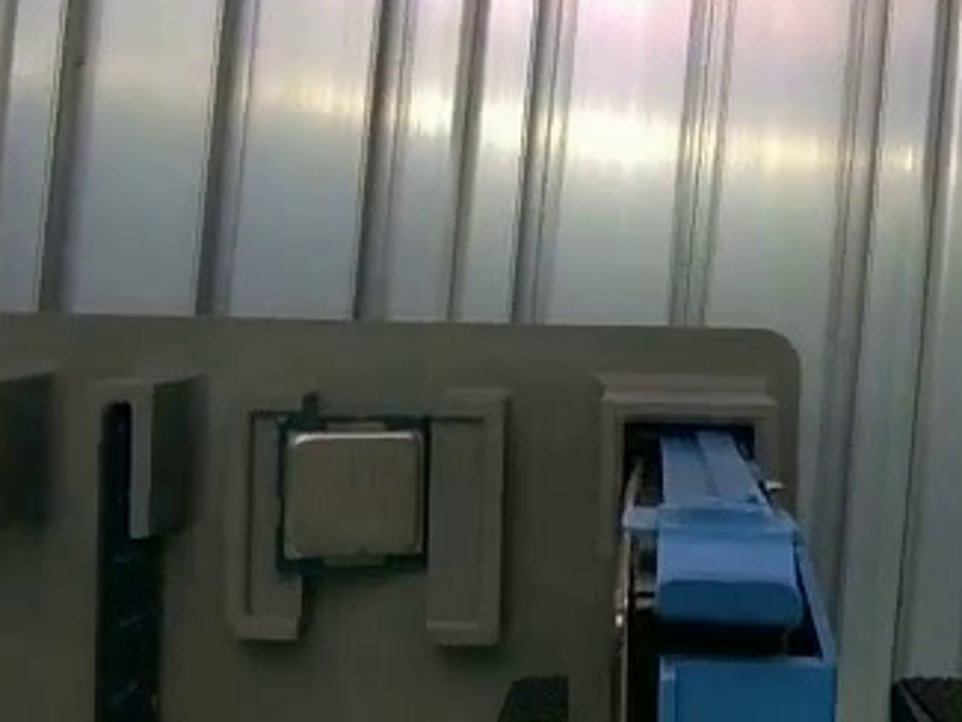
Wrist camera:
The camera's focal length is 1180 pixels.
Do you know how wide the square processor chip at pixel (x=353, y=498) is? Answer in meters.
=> 0.03 m.
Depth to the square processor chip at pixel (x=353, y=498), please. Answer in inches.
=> 11 in.
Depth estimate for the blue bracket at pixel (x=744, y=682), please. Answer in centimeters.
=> 14 cm.
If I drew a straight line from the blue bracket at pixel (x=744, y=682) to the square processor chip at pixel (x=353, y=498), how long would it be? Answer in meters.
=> 0.16 m.
